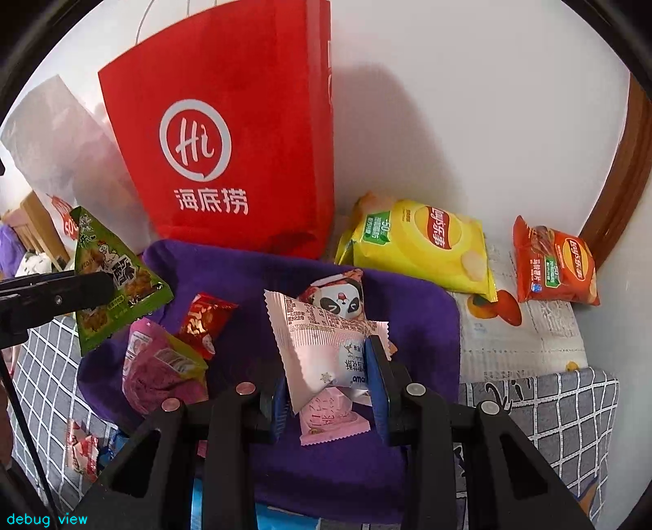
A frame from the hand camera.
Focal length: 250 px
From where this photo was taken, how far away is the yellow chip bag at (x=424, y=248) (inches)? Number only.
9.9
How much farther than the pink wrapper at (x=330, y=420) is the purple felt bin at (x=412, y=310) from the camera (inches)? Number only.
2.4
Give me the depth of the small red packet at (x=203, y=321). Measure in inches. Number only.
8.0
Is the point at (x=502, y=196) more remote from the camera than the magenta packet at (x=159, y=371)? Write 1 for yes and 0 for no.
1
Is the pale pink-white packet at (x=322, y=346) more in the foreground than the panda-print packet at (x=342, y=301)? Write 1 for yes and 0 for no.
1
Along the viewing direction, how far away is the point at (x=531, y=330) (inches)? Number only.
9.0
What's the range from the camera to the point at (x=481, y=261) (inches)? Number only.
9.9
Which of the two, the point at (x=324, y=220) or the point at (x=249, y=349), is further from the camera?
point at (x=324, y=220)
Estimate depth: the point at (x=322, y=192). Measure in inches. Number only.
9.0
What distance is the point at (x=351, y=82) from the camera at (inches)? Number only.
8.9
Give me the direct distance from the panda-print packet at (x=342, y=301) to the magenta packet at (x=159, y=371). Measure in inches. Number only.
5.8
